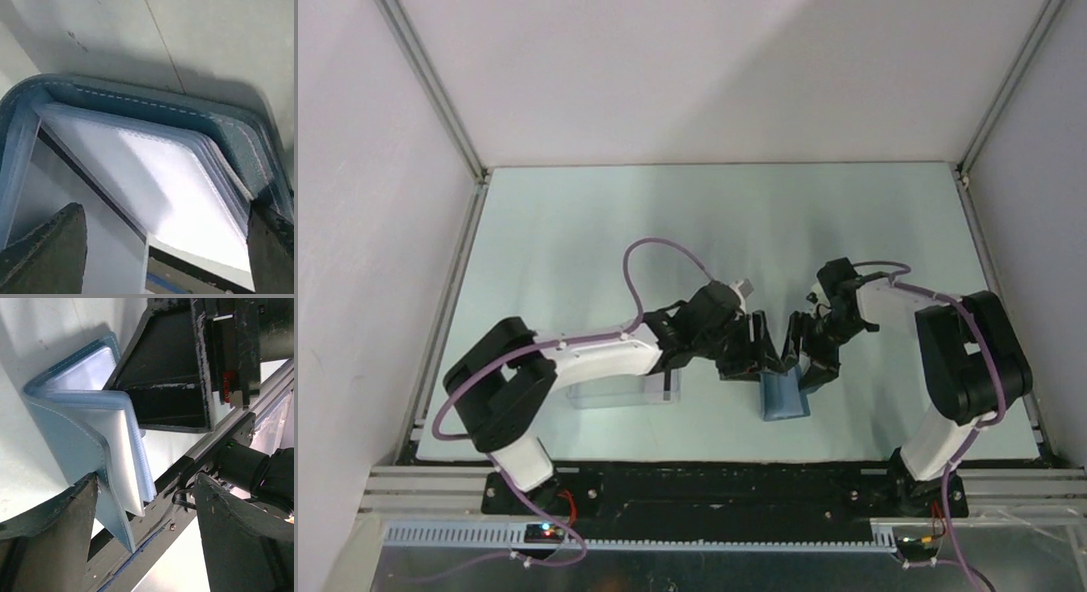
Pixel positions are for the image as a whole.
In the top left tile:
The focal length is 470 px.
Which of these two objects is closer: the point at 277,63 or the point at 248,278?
the point at 277,63

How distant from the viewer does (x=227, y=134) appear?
115 millimetres

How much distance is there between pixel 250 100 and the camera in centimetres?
10.6

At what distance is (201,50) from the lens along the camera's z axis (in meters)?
0.100

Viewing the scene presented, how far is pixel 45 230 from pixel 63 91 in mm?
45

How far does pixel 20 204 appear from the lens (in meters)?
0.146

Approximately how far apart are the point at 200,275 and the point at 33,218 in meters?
0.161

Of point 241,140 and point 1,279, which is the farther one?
point 241,140

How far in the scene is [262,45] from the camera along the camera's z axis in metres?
0.089

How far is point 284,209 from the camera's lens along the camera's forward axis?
0.133 meters

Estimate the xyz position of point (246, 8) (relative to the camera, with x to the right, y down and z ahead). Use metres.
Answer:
(0.018, -0.025, 0.083)

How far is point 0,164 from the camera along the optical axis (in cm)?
13.7

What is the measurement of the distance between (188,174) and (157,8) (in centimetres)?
5.2

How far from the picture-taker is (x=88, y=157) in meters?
0.161

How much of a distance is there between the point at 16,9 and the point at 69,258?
6.7 cm

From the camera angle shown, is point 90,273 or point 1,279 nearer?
point 1,279

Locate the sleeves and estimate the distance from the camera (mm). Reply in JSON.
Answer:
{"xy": [161, 180], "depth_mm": 147}

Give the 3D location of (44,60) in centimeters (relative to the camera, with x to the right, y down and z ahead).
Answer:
(-3.1, -2.6, 14.6)
